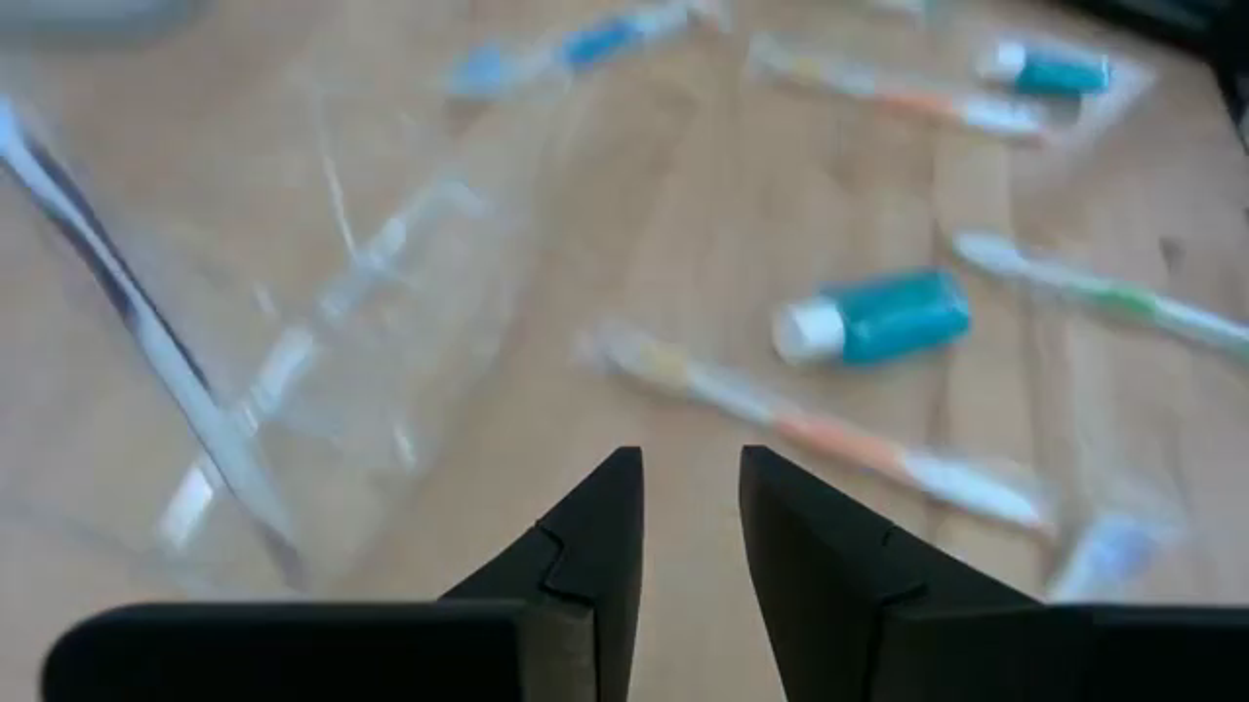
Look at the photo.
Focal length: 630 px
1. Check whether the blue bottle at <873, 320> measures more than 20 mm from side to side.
yes
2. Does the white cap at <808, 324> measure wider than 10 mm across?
yes
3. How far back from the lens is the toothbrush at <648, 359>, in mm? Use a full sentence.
From the viewpoint of this photo, the toothbrush at <648, 359> is 252 mm away.
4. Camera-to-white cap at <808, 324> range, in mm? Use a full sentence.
Seen from the camera, the white cap at <808, 324> lies at a depth of 258 mm.
